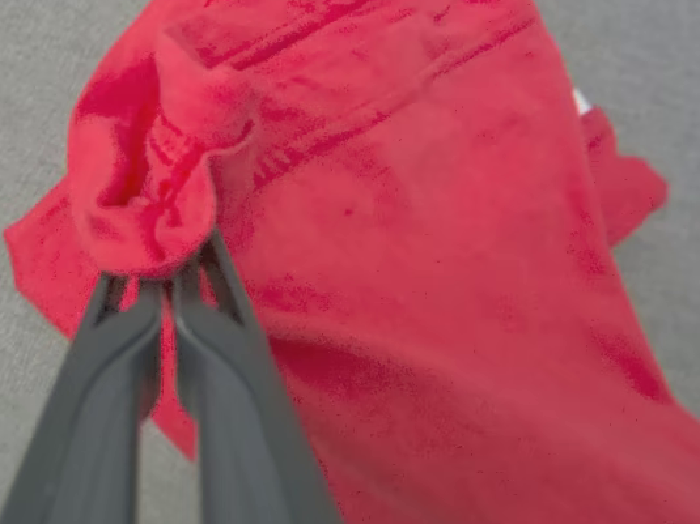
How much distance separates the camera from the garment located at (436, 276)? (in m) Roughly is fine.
0.19 m.

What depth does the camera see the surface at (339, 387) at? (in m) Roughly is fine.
0.17 m.

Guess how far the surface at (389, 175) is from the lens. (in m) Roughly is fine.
0.19 m.

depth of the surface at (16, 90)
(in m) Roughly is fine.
0.23 m.

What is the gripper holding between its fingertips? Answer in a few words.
A bunched-up part of the cloth

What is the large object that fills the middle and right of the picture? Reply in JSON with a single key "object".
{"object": "red piece of clothing or cloth"}

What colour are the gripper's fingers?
The gripper's fingers are dark grey.

